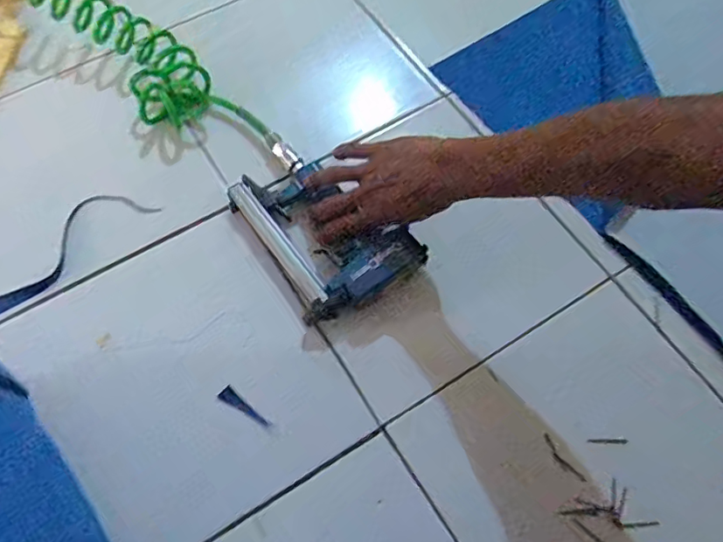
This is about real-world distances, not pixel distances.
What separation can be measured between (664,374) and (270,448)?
398mm

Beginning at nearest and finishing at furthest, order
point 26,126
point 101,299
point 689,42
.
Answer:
point 689,42 → point 101,299 → point 26,126

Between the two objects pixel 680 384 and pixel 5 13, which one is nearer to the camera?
pixel 680 384

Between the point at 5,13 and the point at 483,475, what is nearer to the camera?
the point at 483,475

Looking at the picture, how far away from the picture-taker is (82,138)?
657 mm

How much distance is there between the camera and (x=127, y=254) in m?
0.591

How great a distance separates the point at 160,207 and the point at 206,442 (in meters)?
0.271

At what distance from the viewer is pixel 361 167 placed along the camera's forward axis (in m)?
0.570

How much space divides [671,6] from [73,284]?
0.637 metres

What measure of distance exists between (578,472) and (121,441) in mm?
425

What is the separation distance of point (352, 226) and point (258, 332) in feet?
0.492

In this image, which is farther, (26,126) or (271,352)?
(26,126)

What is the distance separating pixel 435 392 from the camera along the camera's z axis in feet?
1.796

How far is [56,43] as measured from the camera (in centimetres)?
70.2

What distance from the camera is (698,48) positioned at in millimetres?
490

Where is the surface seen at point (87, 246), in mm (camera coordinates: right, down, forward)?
(-305, -28, 588)

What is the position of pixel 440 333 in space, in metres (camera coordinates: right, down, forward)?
(0.080, 0.064, 0.567)

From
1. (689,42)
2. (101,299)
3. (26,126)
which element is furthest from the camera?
(26,126)

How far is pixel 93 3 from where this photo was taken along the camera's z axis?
67.6cm

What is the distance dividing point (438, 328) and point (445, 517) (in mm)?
178

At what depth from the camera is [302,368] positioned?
0.543 metres

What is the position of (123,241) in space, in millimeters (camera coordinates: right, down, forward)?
(-267, -33, 595)

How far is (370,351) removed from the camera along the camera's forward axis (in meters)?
0.556
